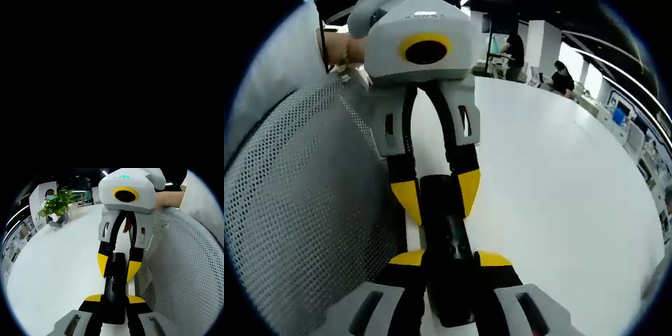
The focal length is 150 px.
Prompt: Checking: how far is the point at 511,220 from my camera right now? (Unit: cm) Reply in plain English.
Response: Estimated at 14.8 cm.

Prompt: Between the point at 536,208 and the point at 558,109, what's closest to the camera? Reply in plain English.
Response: The point at 536,208, I think.

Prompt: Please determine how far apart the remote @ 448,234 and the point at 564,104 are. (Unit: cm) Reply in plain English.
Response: ~83.9 cm

